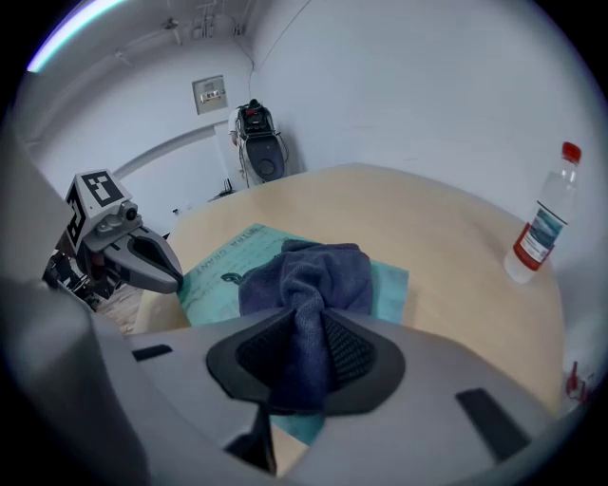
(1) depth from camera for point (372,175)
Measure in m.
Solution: 0.577
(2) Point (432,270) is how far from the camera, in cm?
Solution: 16.6
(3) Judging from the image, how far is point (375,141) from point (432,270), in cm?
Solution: 83.9
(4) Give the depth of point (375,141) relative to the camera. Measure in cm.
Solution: 69.7
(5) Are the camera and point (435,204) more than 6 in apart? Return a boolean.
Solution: True
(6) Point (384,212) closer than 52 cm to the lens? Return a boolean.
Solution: True
